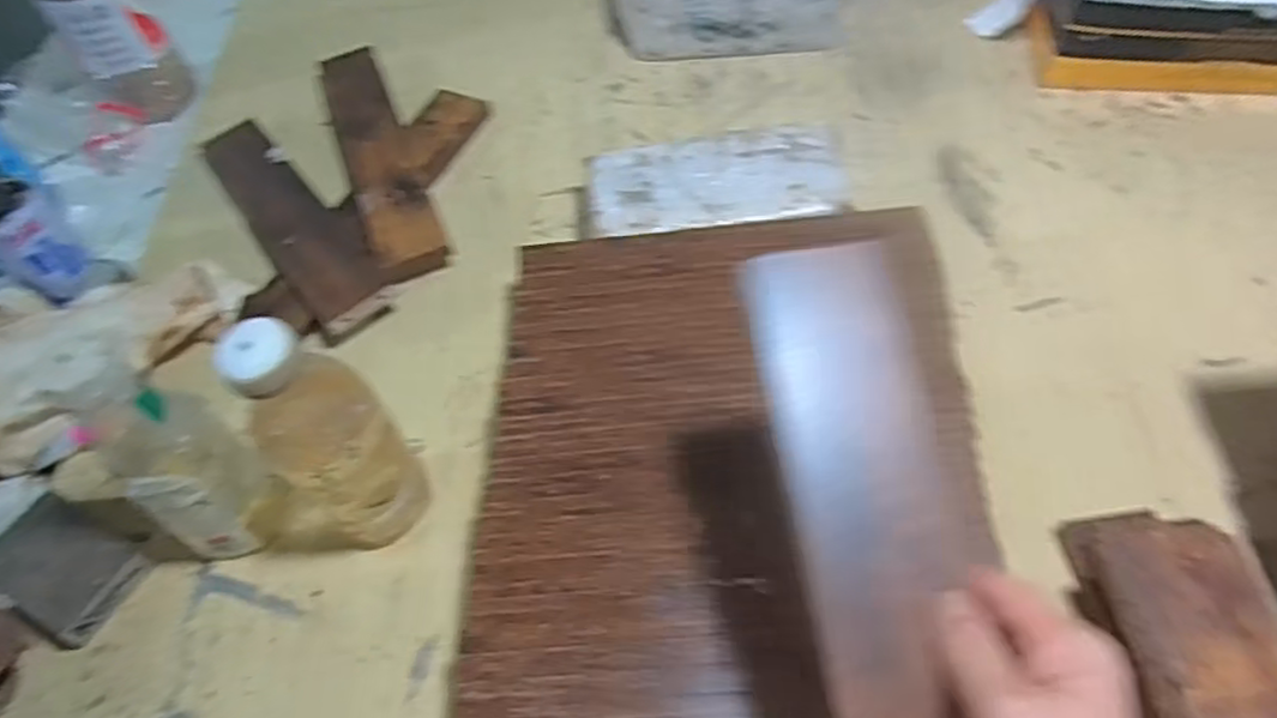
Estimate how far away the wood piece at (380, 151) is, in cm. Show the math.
Opposite edges: (344, 53), (418, 277)
Real span ≈ 22.1 cm
Apparent span = sqrt((418 - 344)^2 + (277 - 53)^2) = 236 px
Focal length ≈ 820 px
Distance = focal length * real span / apparent span = 820 * 22.1 / 236 = 76.8 cm
